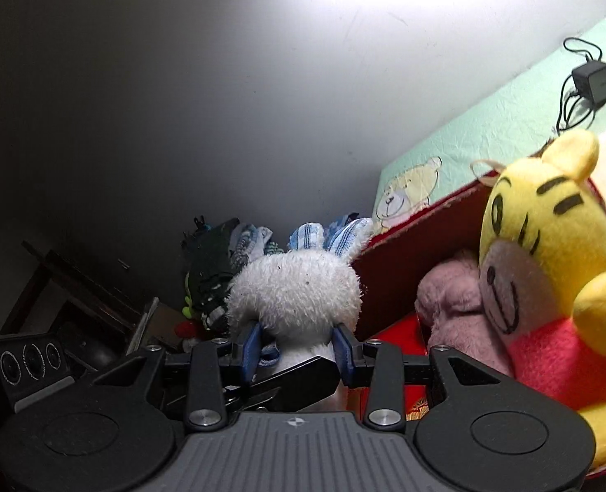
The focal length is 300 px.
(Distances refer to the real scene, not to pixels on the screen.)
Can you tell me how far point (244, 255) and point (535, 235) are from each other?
2.340ft

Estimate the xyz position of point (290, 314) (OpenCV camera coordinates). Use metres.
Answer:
(-0.005, 0.030, 0.131)

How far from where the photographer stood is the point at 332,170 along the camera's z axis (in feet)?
2.395

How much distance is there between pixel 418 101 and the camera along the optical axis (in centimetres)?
52.9

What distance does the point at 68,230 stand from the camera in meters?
1.575

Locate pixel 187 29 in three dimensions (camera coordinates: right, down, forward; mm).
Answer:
(-253, -485, 522)

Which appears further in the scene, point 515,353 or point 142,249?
point 142,249

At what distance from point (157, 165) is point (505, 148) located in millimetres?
944

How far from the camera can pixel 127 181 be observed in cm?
100.4

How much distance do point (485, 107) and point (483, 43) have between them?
124 mm

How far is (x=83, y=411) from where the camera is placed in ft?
0.151

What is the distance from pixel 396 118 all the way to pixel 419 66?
12.6cm

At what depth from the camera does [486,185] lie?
0.587 ft

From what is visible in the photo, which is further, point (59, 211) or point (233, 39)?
point (59, 211)

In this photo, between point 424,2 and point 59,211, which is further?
point 59,211

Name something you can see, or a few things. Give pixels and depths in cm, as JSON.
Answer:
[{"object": "red box", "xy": [419, 232], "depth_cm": 22.7}, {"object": "white plush rabbit", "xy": [296, 290], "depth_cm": 13.6}]

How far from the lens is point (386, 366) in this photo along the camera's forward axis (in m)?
0.080

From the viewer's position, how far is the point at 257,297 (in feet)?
0.446
